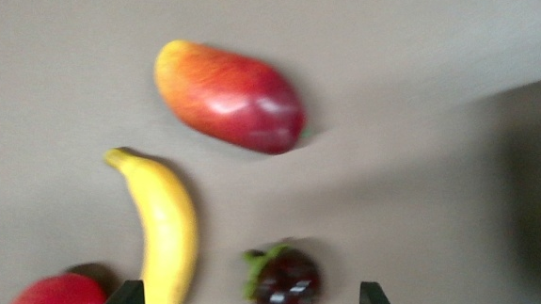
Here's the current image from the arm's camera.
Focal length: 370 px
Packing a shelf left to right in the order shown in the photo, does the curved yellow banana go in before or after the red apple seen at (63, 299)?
after
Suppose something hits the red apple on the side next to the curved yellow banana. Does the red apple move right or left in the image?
left
